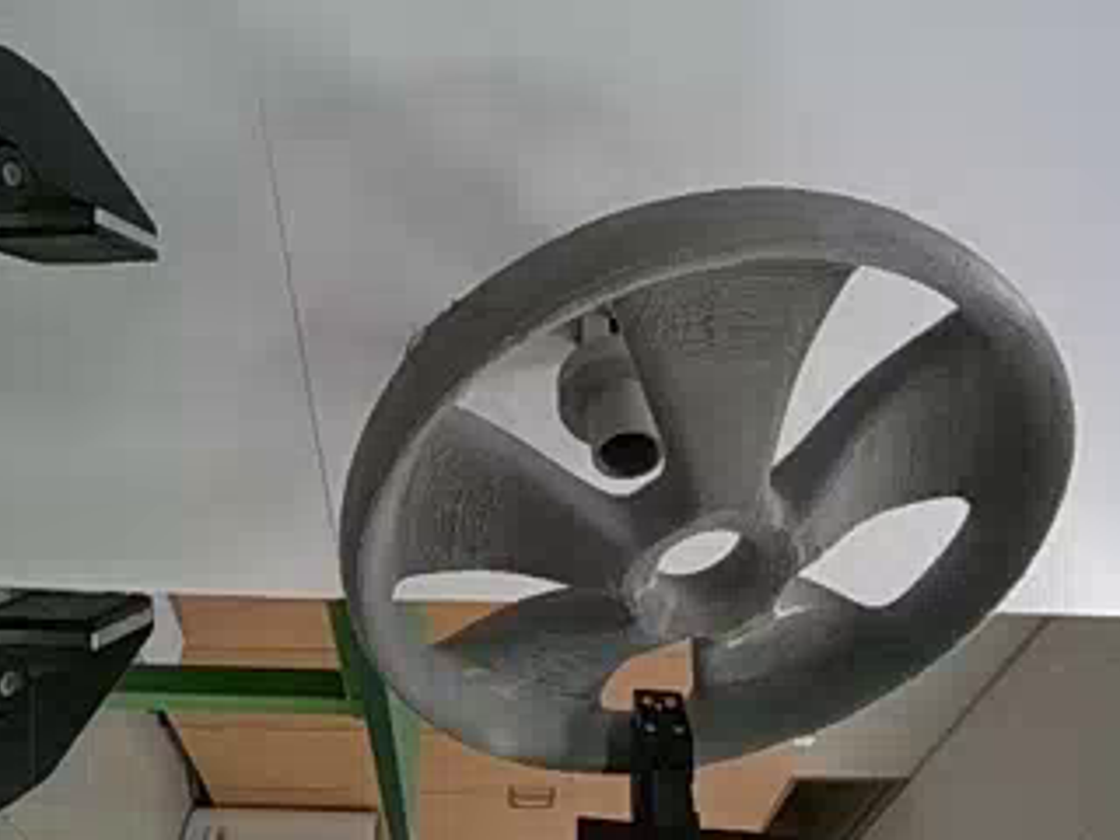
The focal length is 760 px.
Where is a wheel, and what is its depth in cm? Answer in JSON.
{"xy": [477, 488], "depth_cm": 30.4}
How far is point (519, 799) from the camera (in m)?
1.971
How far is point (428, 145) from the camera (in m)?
0.407
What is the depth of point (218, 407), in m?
0.531
